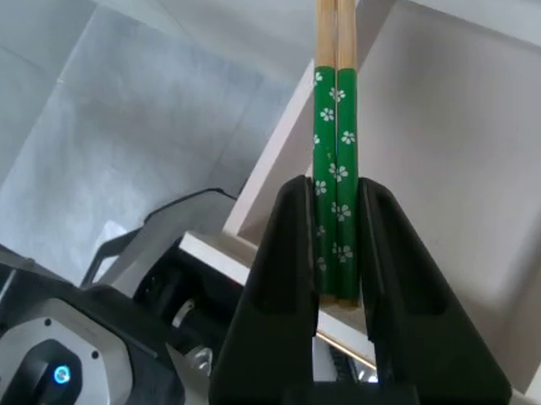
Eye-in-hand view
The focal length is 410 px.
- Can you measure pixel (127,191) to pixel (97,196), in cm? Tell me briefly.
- In the real scene, pixel (127,191) and pixel (97,196) are separated by 9.3 cm, point to point.
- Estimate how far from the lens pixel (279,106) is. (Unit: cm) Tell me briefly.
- The z-distance from the camera to pixel (279,106) is 99.8 cm.
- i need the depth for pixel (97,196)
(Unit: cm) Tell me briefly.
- The range from the camera to pixel (97,196) is 113.6 cm.
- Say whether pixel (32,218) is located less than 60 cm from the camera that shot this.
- no
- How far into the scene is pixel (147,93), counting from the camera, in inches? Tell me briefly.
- The camera sees pixel (147,93) at a depth of 43.7 in.
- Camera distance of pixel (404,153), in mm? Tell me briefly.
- The estimated depth of pixel (404,153) from the camera is 532 mm.
